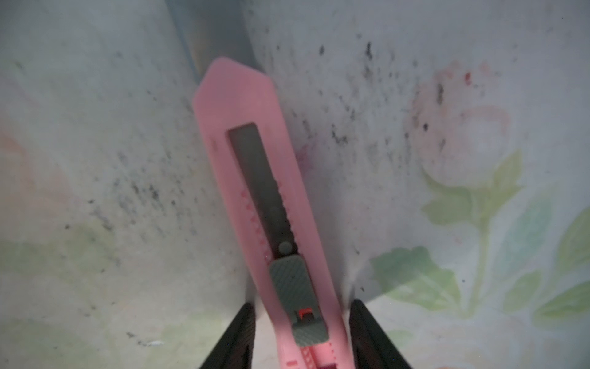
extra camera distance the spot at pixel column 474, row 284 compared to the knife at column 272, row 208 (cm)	2
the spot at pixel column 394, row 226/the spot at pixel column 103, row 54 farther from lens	spot at pixel column 394, row 226
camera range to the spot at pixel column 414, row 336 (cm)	11
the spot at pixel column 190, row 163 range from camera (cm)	7
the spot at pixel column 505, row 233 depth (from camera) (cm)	9
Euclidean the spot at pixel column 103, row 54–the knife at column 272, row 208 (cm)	7
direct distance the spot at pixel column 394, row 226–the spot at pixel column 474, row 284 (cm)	5
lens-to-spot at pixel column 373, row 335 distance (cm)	7
